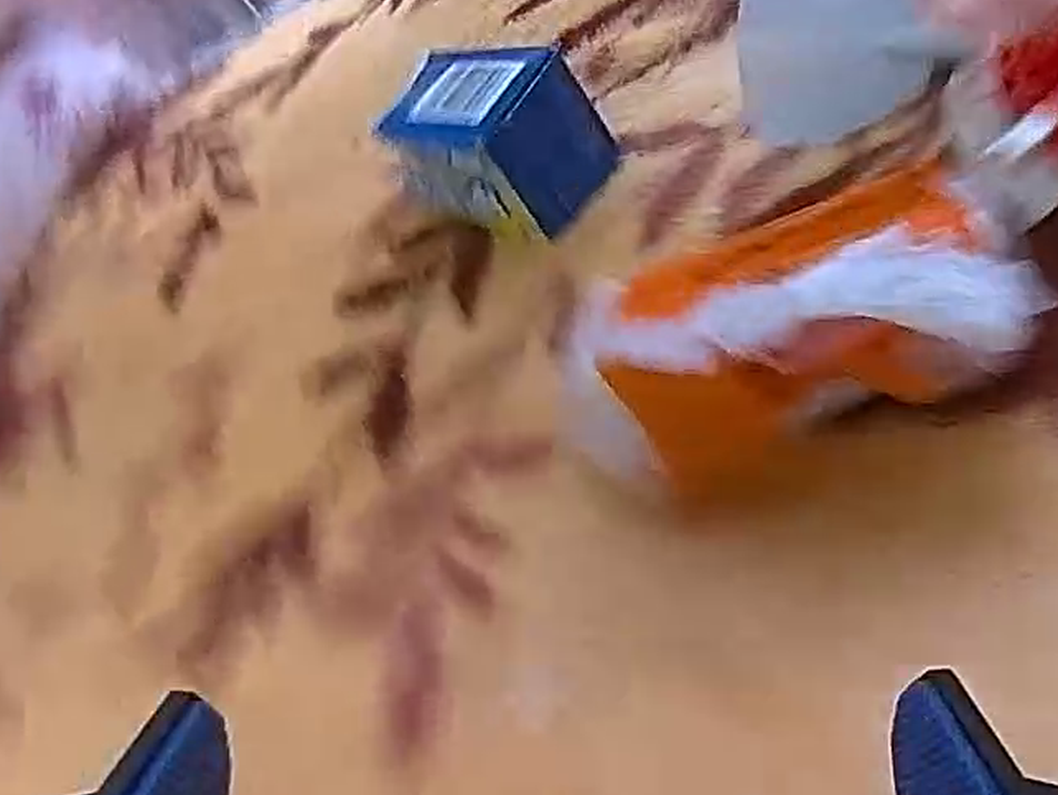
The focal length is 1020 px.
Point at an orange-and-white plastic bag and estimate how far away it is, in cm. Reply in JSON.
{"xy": [885, 294], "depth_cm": 21.2}
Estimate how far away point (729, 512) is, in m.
0.260
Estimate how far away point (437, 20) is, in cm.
52.0
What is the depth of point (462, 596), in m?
0.286
